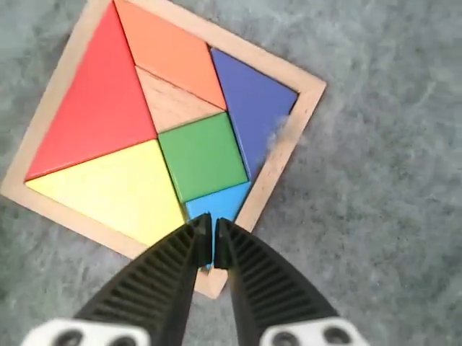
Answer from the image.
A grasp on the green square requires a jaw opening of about 3.6 centimetres.
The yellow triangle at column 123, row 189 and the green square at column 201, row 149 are 4.4 centimetres apart.
